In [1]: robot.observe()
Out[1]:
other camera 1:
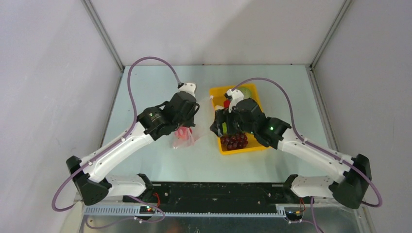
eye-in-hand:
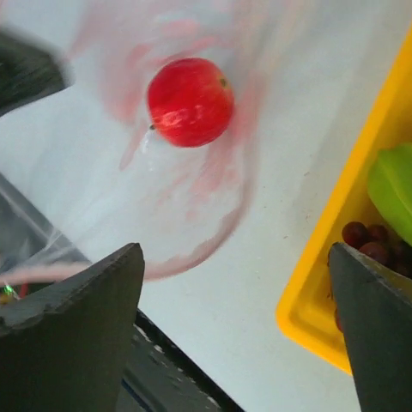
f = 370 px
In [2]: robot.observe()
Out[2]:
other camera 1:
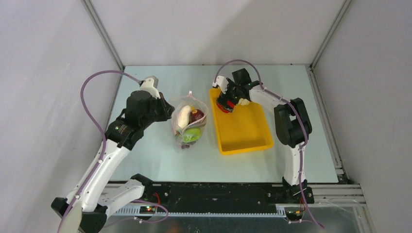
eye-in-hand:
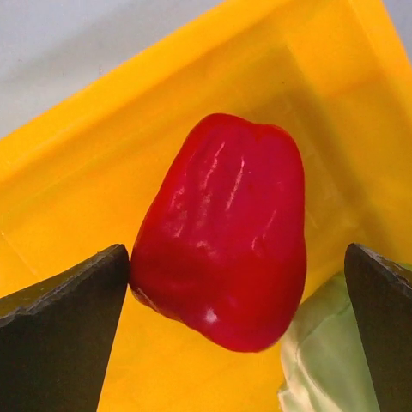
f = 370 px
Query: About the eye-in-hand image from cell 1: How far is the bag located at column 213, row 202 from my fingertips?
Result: The bag located at column 213, row 202 is 0.235 metres away.
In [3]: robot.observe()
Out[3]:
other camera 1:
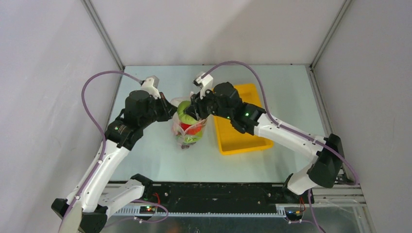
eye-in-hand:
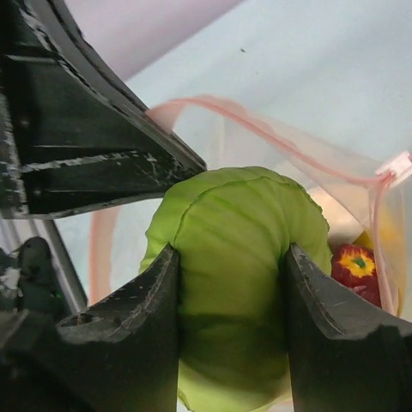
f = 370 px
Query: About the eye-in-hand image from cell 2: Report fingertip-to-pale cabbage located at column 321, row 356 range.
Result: 0.055 metres in a straight line.
